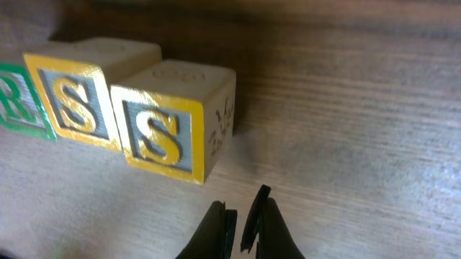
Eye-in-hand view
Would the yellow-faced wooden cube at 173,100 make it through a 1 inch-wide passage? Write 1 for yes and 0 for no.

0

